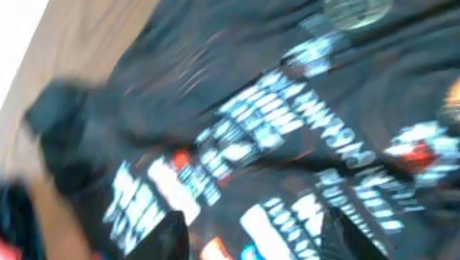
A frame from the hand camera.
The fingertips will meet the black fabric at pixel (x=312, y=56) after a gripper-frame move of 4.9 centimetres right, 4.4 centimetres down and 25.2 centimetres forward.
